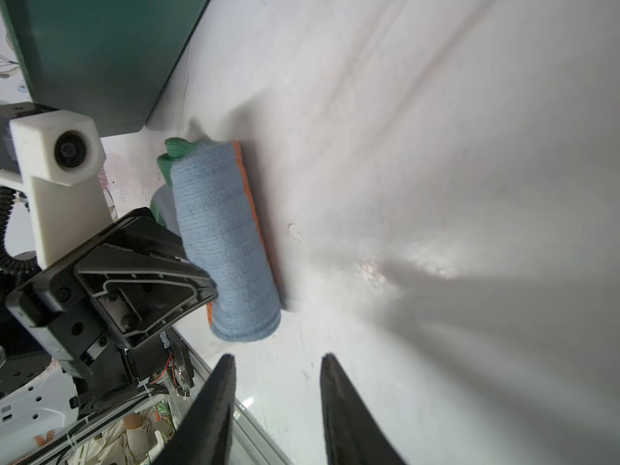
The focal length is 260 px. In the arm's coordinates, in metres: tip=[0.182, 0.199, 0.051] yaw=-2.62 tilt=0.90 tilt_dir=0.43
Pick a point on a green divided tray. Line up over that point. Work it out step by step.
Green divided tray: at (106, 52)
Spot straight below the gripper: (341, 316)
Offset right in the picture ≈ -0.141 m
Offset up in the picture ≈ 0.109 m
Picture right, in the arm's axes = (cos(yaw), sin(yaw)) = (cos(-2.62), sin(-2.62)) = (-0.867, -0.498)
Picture up, in the arm's axes = (-sin(yaw), cos(yaw)) = (0.498, -0.867)
Move = offset right · picture right + offset up · picture up = -0.141 · (-0.867, -0.498) + 0.109 · (0.498, -0.867) = (0.177, -0.024) m
Goal = tip + move = (0.182, 0.199) + (0.177, -0.024) = (0.359, 0.175) m
Distance to move = √(0.177² + (-0.024)²) = 0.179 m
Lined up to begin with (within 0.02 m)? 0.179 ≥ 0.02, so no
